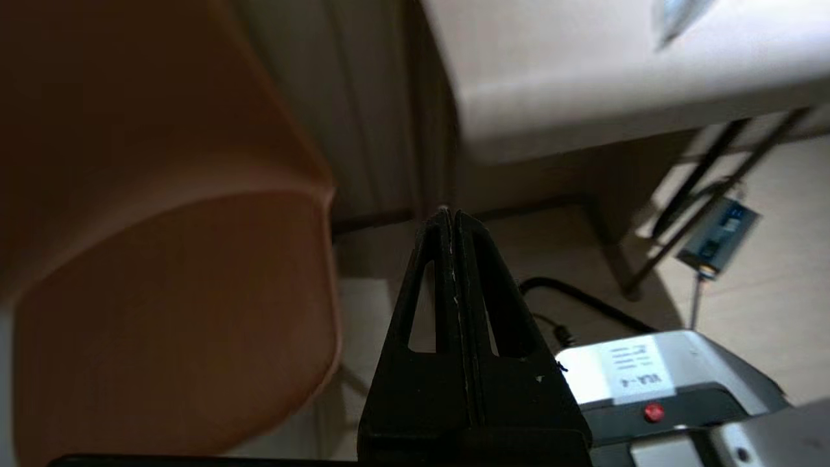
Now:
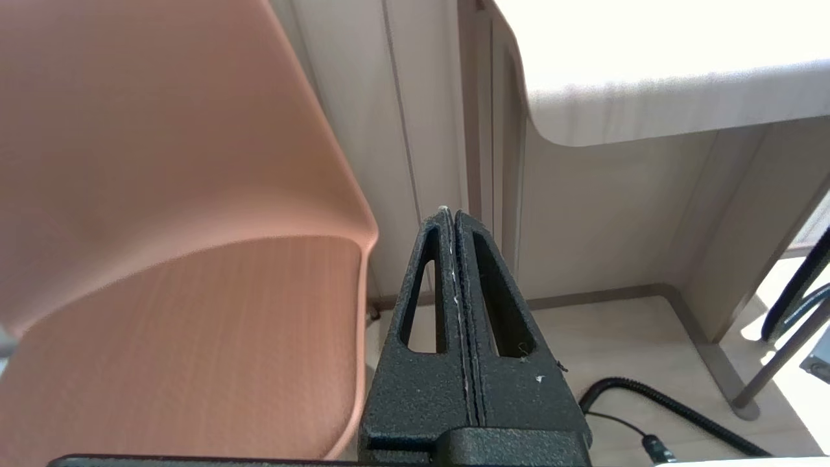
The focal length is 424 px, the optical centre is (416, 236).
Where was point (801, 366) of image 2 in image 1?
[675, 256]
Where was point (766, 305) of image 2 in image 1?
[660, 207]
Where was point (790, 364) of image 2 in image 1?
[668, 255]
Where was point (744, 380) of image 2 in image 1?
[634, 271]
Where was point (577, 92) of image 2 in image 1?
[506, 131]
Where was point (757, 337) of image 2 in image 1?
[648, 235]
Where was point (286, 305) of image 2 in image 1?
[261, 264]
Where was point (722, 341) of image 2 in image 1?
[621, 241]
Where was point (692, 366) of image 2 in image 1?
[597, 263]
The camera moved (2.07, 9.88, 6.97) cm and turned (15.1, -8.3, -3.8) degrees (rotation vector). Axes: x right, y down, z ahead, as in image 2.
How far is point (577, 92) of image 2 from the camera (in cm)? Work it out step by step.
In image 1: (506, 131)
Lens distortion: small
Corrected for the turn = (506, 131) rotated by (-15.1, 8.3, 3.8) degrees = (573, 251)
Shift in y = 251 - 92 = 159 px
Pixels from centre = 251 - 236 = 15 px
Depth = (focal length · move down - pixels from centre · move ahead) / shift = (424 · 9.88 - 15 · 6.97) / 159 = (4189.12 - 104.55) / 159 = 4084.57 / 159 = 25.7 cm
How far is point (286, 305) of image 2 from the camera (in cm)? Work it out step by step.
In image 1: (261, 264)
Lens distortion: small
Corrected for the turn = (261, 264) rotated by (-15.1, 8.3, 3.8) degrees = (317, 369)
Shift in y = 369 - 305 = 64 px
Pixels from centre = 369 - 236 = 133 px
Depth = (focal length · move down - pixels from centre · move ahead) / shift = (424 · 9.88 - 133 · 6.97) / 64 = (4189.12 - 927.01) / 64 = 3262.11 / 64 = 51.0 cm
